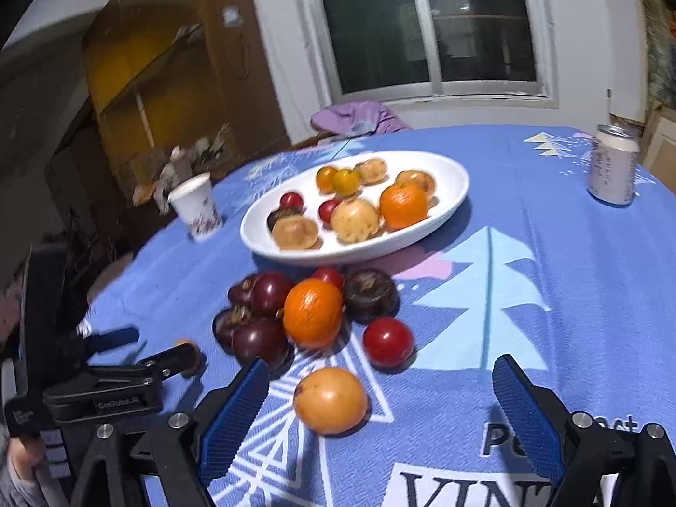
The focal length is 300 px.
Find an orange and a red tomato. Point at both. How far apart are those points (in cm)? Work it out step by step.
Orange: pixel (314, 301), depth ≈ 17.9 cm
Red tomato: pixel (389, 343), depth ≈ 16.5 cm
Difference across the image ≈ 5.1 cm
Depth difference = 17.9 − 16.5 = 1.4 cm
Total distance = √(difference across the image² + depth difference²) = √(5.1² + 1.4²) = 5.3 cm
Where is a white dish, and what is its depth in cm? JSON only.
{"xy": [451, 177], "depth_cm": 32.1}
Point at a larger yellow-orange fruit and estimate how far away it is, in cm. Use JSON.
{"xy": [330, 399], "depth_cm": 13.7}
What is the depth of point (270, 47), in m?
1.10
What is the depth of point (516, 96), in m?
1.14
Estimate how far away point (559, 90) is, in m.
0.99
